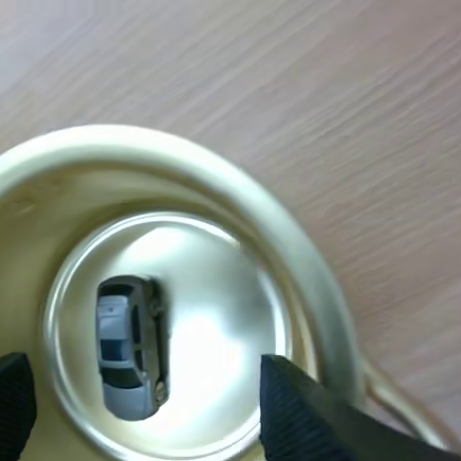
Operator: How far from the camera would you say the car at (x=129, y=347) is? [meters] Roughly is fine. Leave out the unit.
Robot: 0.17
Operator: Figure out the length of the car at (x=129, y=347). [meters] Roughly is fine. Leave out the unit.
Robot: 0.06
